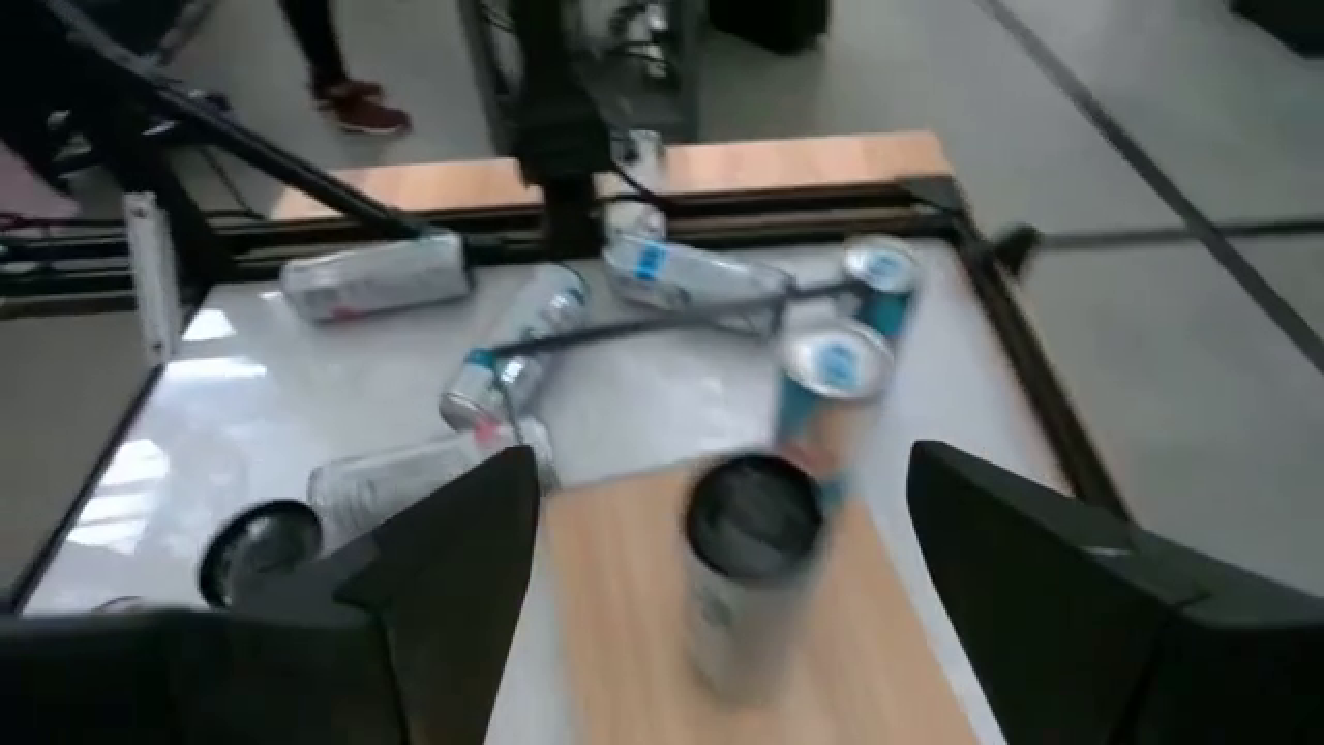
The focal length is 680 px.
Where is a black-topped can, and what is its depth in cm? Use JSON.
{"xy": [756, 520], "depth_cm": 25.2}
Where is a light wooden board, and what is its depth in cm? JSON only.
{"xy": [865, 694], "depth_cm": 34.9}
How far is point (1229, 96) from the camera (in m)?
2.259
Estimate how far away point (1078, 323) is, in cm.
162.9
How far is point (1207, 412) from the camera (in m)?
1.443
